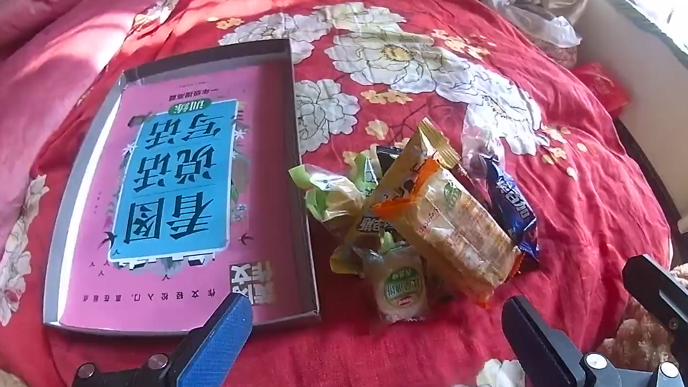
Could a parallel gripper set to 2 cm close around the long yellow packet seen at (x=441, y=220)? (Y/N) N
The long yellow packet seen at (x=441, y=220) or the red flowered bedspread seen at (x=387, y=55): which one is nearer the camera? the long yellow packet
In three-dimensional space, how far apart are the long yellow packet seen at (x=441, y=220) and the red flowered bedspread seen at (x=387, y=55)? Use centimeters. No need to be exact. I get 27 cm.
How much distance separates the camera from the pink book seen at (x=184, y=209)? Use centimeters. No need to be exact. Somewhere near 21 cm.
